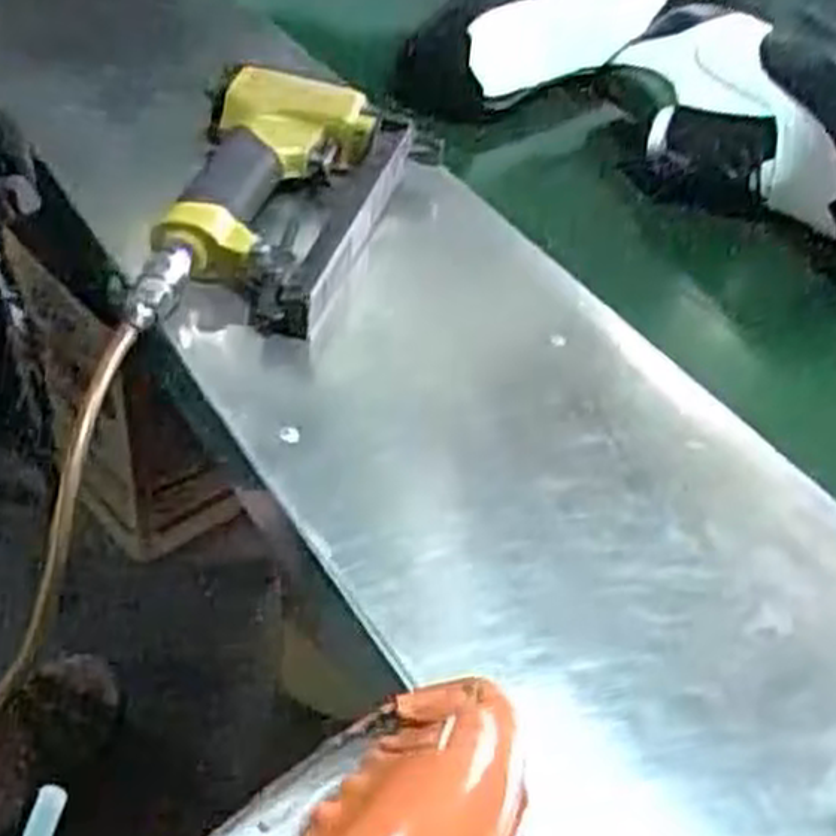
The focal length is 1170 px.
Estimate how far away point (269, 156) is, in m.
0.632
